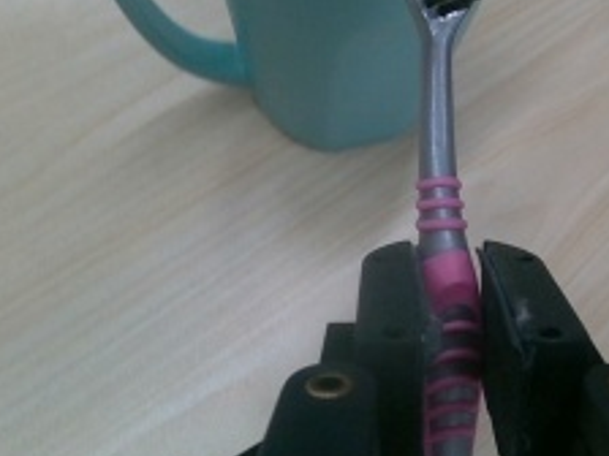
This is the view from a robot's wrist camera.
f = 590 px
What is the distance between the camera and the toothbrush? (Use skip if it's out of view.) 104 mm
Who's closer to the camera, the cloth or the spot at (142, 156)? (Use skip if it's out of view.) skip
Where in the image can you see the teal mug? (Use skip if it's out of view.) (333, 39)
